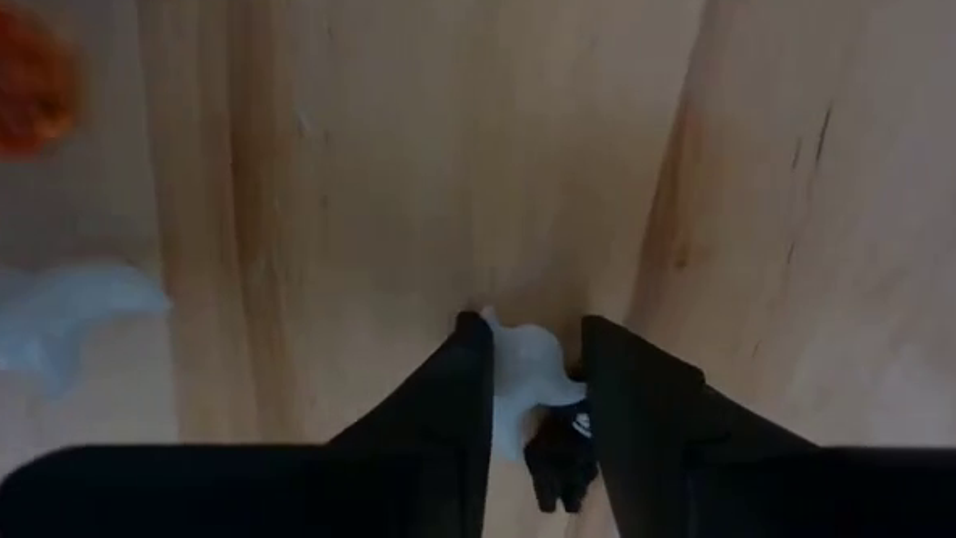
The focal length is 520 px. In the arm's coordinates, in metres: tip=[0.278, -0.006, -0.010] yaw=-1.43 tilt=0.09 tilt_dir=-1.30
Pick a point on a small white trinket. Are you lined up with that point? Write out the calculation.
Small white trinket: at (524, 365)
Where the gripper would land: (551, 342)
Error right in the picture ≈ -0.006 m
Error up in the picture ≈ -0.002 m
Picture right, in the arm's axes = (cos(yaw), sin(yaw)) = (cos(-1.43), sin(-1.43)) = (0.140, -0.990)
Picture up, in the arm's axes = (-sin(yaw), cos(yaw)) = (0.990, 0.140)
Move = error right × picture right + error up × picture up = -0.006 × (0.140, -0.990) + (-0.002) × (0.990, 0.140) = (-0.003, 0.006) m
Goal = tip + move = (0.278, -0.006) + (-0.003, 0.006) = (0.275, 0.000) m
Distance to move = √((-0.003)² + 0.006²) = 0.007 m
Lined up (within 0.02 m)? 0.007 < 0.02, so yes
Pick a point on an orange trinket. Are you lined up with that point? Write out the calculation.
Orange trinket: at (23, 76)
Where the gripper would land: (551, 342)
Error right in the picture ≈ -0.083 m
Error up in the picture ≈ 0.053 m
Picture right, in the arm's axes = (cos(yaw), sin(yaw)) = (cos(-1.43), sin(-1.43)) = (0.140, -0.990)
Picture up, in the arm's axes = (-sin(yaw), cos(yaw)) = (0.990, 0.140)
Move = error right × picture right + error up × picture up = -0.083 × (0.140, -0.990) + 0.053 × (0.990, 0.140) = (0.041, 0.090) m
Goal = tip + move = (0.278, -0.006) + (0.041, 0.090) = (0.319, 0.084) m
Distance to move = √(0.041² + 0.090²) = 0.099 m
Lined up (within 0.02 m)? 0.099 ≥ 0.02, so no
